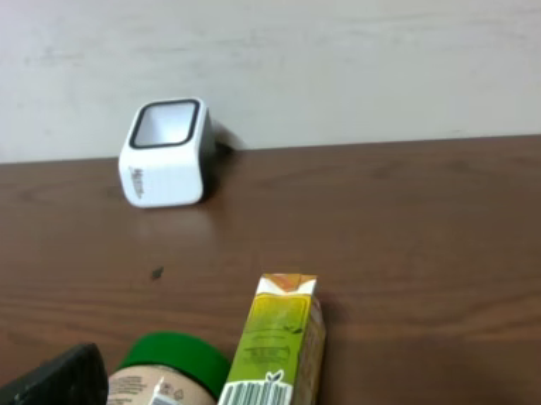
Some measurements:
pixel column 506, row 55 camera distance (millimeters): 515
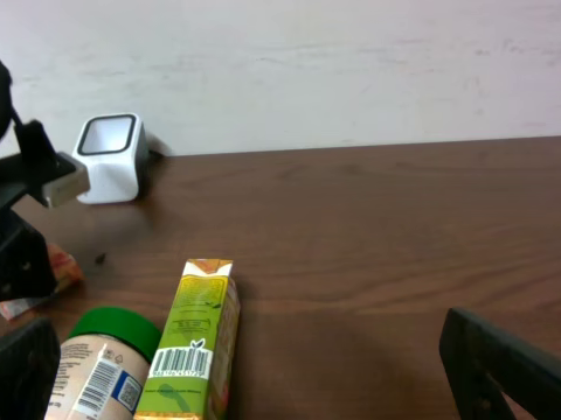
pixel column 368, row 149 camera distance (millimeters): 604
